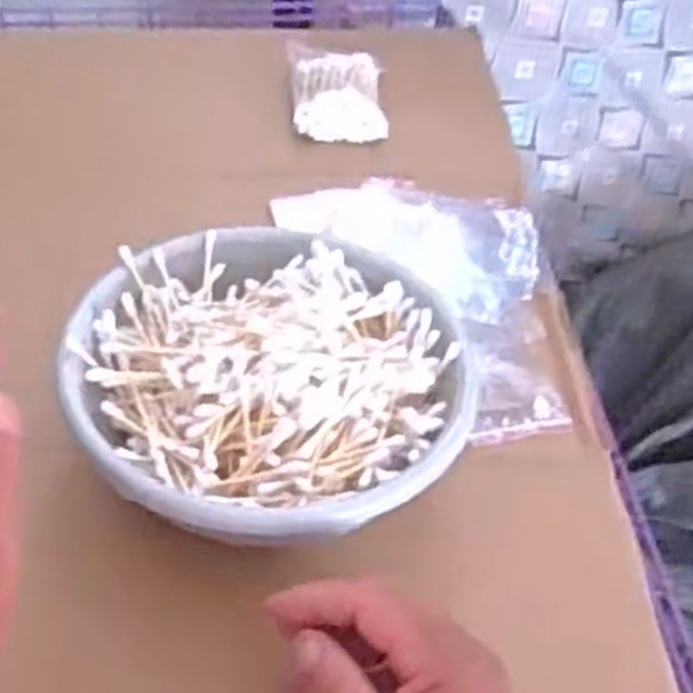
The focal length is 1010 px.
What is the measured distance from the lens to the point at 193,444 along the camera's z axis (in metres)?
0.444

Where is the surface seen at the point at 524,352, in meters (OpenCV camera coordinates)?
(0.100, 0.005, 0.583)

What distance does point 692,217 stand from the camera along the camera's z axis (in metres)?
1.055

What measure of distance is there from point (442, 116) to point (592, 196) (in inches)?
13.30

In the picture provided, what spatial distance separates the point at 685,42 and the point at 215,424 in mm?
669

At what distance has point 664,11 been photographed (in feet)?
2.991

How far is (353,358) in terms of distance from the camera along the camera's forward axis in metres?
0.469

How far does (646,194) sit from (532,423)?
56.5 cm

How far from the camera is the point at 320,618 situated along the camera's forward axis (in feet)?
1.251

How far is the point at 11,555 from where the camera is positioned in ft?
1.072

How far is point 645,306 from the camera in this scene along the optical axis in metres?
0.985

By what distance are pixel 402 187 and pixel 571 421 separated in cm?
21.0

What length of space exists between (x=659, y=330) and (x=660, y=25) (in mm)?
264

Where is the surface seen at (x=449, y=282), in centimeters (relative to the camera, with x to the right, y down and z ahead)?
(6.1, -3.7, 62.0)

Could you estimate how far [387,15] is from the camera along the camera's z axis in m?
0.896

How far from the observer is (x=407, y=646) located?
13.99 inches

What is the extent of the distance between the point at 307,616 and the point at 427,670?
56 mm

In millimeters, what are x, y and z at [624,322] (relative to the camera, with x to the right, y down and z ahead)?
(266, -20, 1002)
